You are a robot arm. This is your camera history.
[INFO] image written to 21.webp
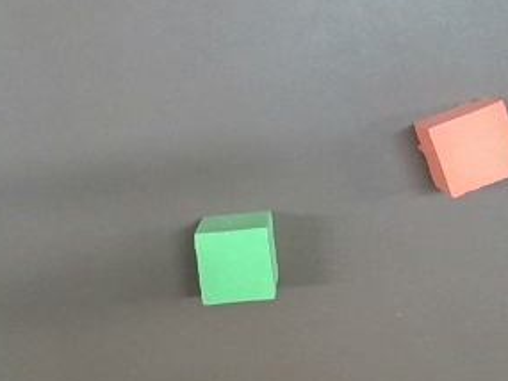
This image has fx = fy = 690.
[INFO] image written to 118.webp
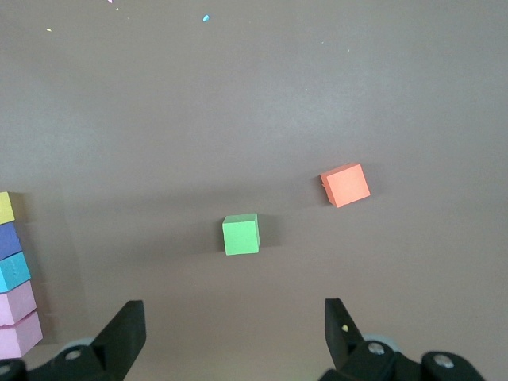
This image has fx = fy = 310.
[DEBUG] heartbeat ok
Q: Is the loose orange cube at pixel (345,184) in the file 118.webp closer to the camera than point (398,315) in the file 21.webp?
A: Yep.
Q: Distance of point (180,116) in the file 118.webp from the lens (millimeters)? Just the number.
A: 578
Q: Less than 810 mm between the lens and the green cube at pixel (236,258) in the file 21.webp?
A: Yep.
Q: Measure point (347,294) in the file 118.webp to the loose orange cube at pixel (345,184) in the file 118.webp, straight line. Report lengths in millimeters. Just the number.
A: 243
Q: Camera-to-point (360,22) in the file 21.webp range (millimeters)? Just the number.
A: 570
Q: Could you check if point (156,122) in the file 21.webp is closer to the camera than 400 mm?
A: Nope.
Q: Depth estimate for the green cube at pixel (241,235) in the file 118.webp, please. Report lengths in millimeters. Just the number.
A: 549
